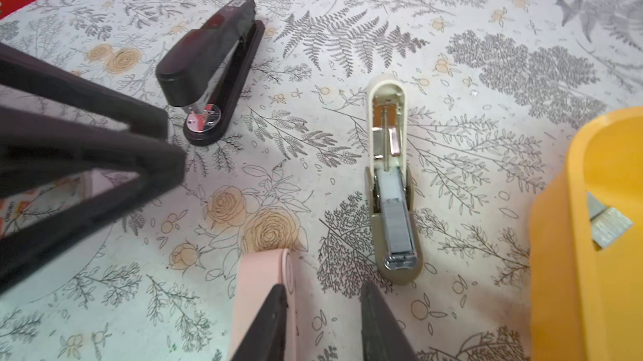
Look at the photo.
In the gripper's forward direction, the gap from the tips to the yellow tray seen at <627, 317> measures 2.4 centimetres.
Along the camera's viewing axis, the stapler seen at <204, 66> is 20.6 centimetres out.
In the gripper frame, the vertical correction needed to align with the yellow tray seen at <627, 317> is 5.0 centimetres down.
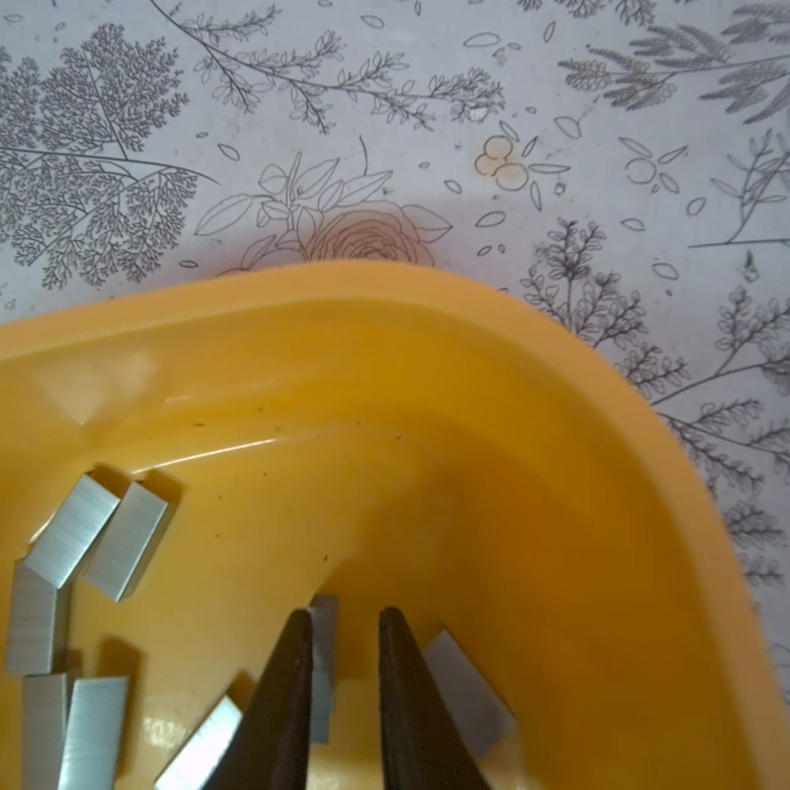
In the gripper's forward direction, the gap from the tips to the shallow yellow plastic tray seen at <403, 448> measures 3.6 centimetres.
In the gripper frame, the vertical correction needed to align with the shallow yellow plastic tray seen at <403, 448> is 2.0 centimetres up.
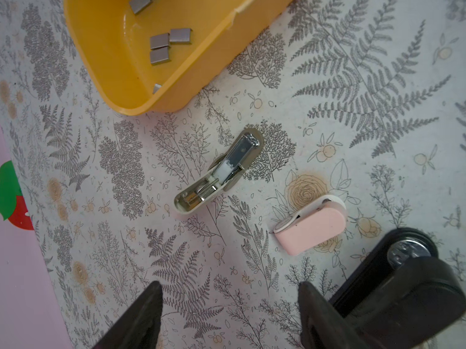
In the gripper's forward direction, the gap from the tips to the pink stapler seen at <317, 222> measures 6.8 centimetres.
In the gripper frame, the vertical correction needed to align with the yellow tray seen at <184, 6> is 13.9 centimetres up.
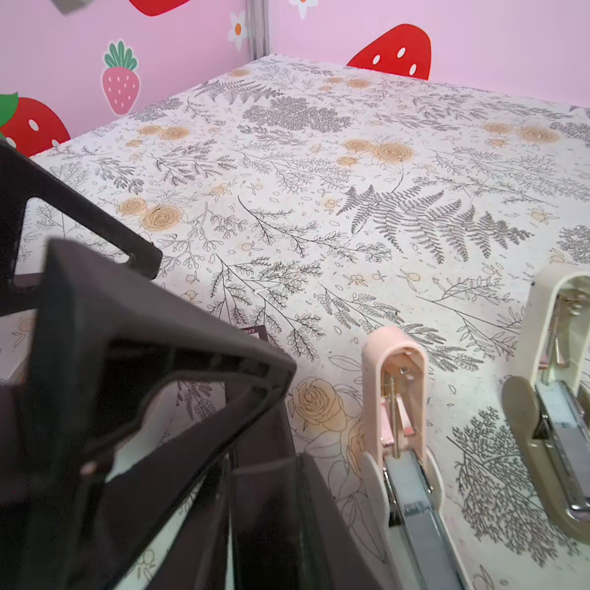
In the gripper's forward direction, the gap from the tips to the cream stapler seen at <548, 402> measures 5.6 centimetres.
